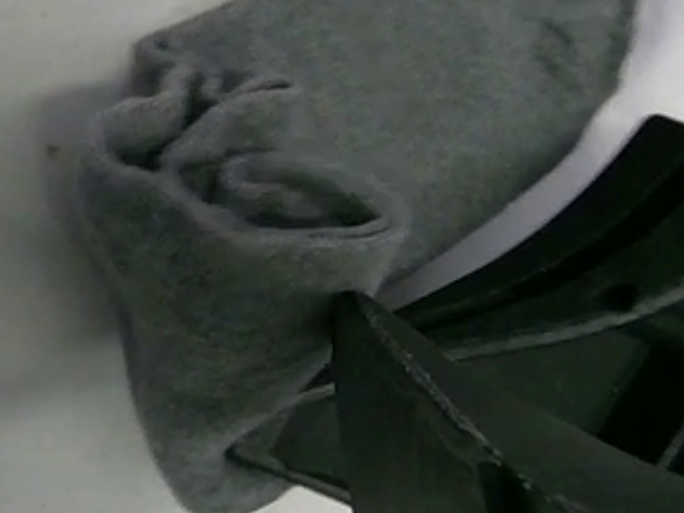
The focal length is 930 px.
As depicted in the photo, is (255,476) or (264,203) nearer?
(264,203)

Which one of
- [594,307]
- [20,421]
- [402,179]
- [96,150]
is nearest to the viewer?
[96,150]

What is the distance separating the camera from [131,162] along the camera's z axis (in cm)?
15.5

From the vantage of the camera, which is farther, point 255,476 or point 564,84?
point 564,84

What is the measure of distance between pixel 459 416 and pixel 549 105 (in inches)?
6.06

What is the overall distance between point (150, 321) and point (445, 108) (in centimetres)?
9.0

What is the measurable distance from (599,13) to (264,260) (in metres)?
0.132

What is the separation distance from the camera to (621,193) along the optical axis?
0.211 metres

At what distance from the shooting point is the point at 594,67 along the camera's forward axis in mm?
242

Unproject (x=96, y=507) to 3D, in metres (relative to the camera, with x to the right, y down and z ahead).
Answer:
(-0.051, 0.052, 0.189)

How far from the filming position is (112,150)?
5.95 inches

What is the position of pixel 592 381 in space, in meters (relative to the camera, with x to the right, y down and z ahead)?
(0.048, 0.024, 0.195)

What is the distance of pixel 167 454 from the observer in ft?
0.584

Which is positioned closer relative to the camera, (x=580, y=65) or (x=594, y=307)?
(x=594, y=307)

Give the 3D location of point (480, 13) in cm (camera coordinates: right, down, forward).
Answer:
(3.0, -5.4, 21.1)

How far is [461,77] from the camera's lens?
213mm

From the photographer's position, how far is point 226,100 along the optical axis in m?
0.164

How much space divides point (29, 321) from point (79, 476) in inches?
1.53

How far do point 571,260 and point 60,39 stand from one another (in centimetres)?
11.5

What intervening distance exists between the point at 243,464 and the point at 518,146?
10.3 centimetres

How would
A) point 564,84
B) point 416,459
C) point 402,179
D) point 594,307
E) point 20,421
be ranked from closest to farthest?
point 416,459, point 20,421, point 594,307, point 402,179, point 564,84

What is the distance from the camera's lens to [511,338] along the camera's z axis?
7.37 inches

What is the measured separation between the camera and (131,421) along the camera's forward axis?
188mm
